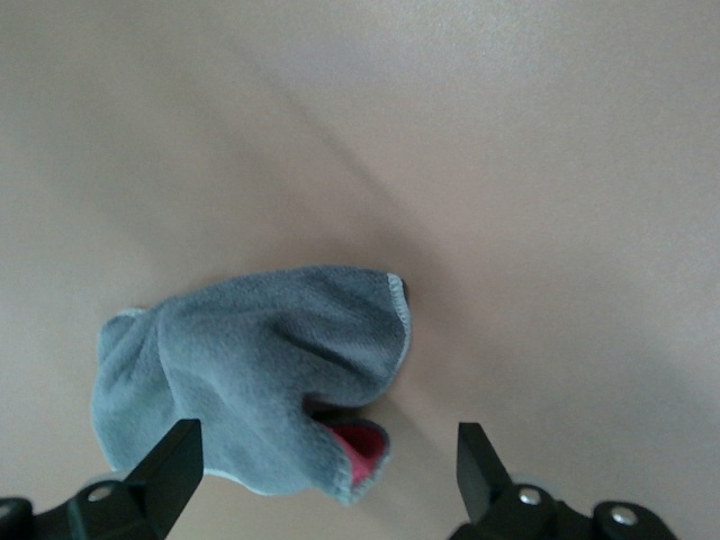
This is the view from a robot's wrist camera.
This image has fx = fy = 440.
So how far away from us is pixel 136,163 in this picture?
22.7 cm
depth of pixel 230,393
16.3 cm
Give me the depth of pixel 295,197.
20.7 cm
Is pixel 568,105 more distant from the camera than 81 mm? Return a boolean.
true
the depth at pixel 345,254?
20.8 cm
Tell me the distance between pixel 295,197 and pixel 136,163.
9.1 cm
